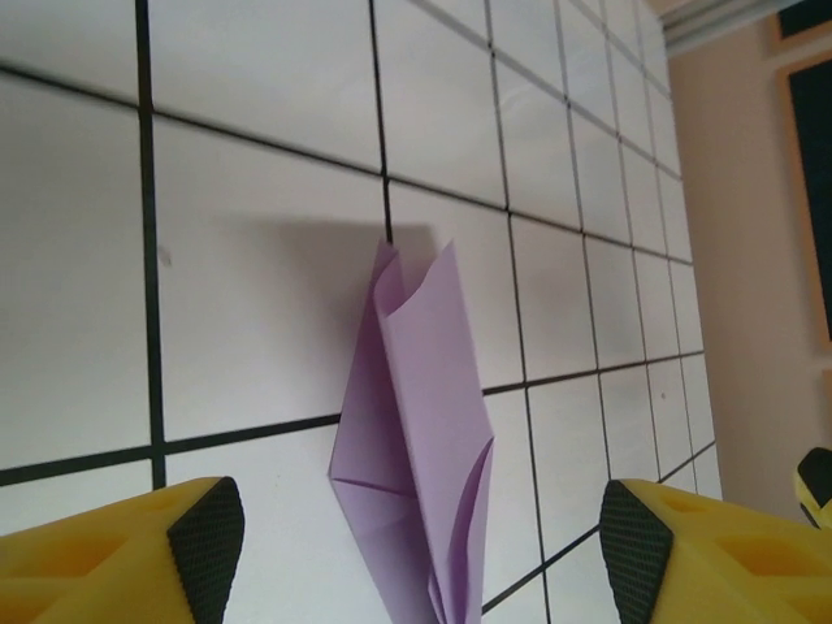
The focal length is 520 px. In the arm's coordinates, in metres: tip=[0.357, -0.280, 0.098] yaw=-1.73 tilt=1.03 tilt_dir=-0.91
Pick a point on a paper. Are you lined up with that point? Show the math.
Paper: pixel (414, 441)
Where the gripper would land, going straight down: (195, 473)
Offset right in the picture ≈ 0.091 m
Offset up in the picture ≈ 0.009 m
Picture right, in the arm's axes = (cos(yaw), sin(yaw)) = (cos(-1.73), sin(-1.73)) = (-0.159, -0.987)
Picture up, in the arm's axes = (-sin(yaw), cos(yaw)) = (0.987, -0.159)
Move = offset right · picture right + offset up · picture up = 0.091 · (-0.159, -0.987) + 0.009 · (0.987, -0.159) = (-0.006, -0.091) m
Goal = tip + move = (0.357, -0.280) + (-0.006, -0.091) = (0.351, -0.371) m
Distance to move = √((-0.006)² + (-0.091)²) = 0.091 m
Lined up (within 0.02 m)? 0.091 ≥ 0.02, so no
